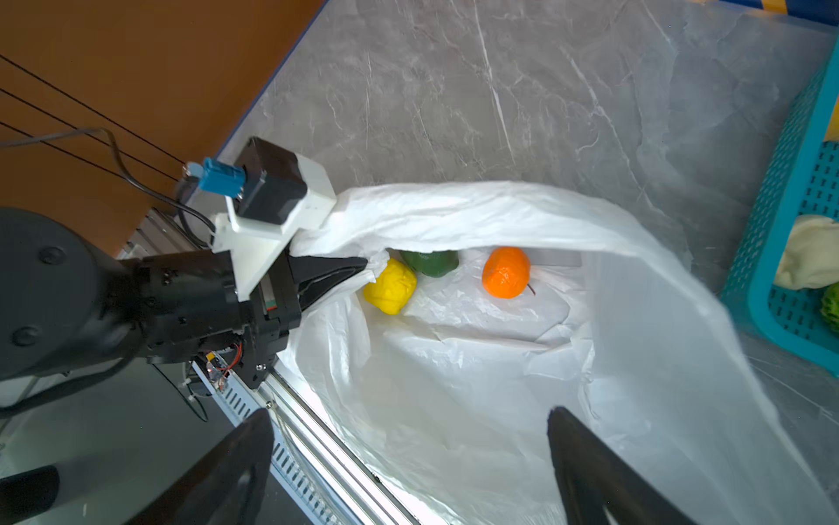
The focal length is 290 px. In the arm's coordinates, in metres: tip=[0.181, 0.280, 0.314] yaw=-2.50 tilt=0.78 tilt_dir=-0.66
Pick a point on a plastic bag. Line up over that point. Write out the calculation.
Plastic bag: pixel (454, 364)
Going straight down, the gripper lands at: (471, 369)
Error right in the picture ≈ -0.022 m
Error up in the picture ≈ 0.006 m
Picture right, in the arm's axes = (cos(yaw), sin(yaw)) = (cos(-2.50), sin(-2.50)) = (-0.801, -0.598)
Picture up, in the arm's axes = (-sin(yaw), cos(yaw)) = (0.598, -0.801)
Move = error right · picture right + error up · picture up = -0.022 · (-0.801, -0.598) + 0.006 · (0.598, -0.801) = (0.021, 0.008) m
Goal = tip + move = (0.181, 0.280) + (0.021, 0.008) = (0.202, 0.288) m
Length of the move = √(0.021² + 0.008²) = 0.022 m
Already lined up (within 0.02 m)? 0.022 ≥ 0.02, so no
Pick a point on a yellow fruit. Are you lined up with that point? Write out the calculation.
Yellow fruit: pixel (390, 286)
Going straight down, the gripper lands at: (471, 369)
Error right in the picture ≈ -0.095 m
Error up in the picture ≈ 0.095 m
Picture right, in the arm's axes = (cos(yaw), sin(yaw)) = (cos(-2.50), sin(-2.50)) = (-0.801, -0.598)
Picture up, in the arm's axes = (-sin(yaw), cos(yaw)) = (0.598, -0.801)
Move = error right · picture right + error up · picture up = -0.095 · (-0.801, -0.598) + 0.095 · (0.598, -0.801) = (0.133, -0.019) m
Goal = tip + move = (0.181, 0.280) + (0.133, -0.019) = (0.314, 0.261) m
Length of the move = √(0.133² + (-0.019)²) = 0.134 m
Lined up (within 0.02 m)? 0.134 ≥ 0.02, so no
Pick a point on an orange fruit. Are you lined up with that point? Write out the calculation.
Orange fruit: pixel (505, 272)
Going straight down, the gripper lands at: (471, 369)
Error right in the picture ≈ 0.048 m
Error up in the picture ≈ 0.108 m
Picture right, in the arm's axes = (cos(yaw), sin(yaw)) = (cos(-2.50), sin(-2.50)) = (-0.801, -0.598)
Picture up, in the arm's axes = (-sin(yaw), cos(yaw)) = (0.598, -0.801)
Move = error right · picture right + error up · picture up = 0.048 · (-0.801, -0.598) + 0.108 · (0.598, -0.801) = (0.026, -0.115) m
Goal = tip + move = (0.181, 0.280) + (0.026, -0.115) = (0.207, 0.165) m
Length of the move = √(0.026² + (-0.115)²) = 0.118 m
Lined up (within 0.02 m)? 0.118 ≥ 0.02, so no
